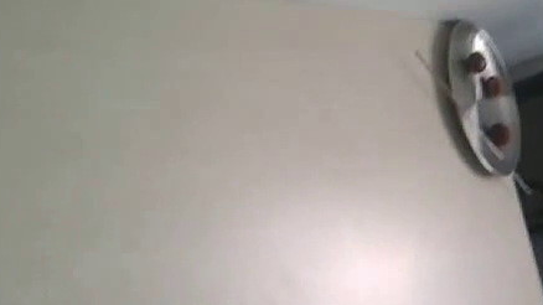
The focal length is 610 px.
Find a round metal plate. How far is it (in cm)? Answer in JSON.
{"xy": [482, 98], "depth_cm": 81.4}
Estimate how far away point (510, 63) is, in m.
1.34
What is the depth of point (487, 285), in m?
0.71
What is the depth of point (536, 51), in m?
1.27
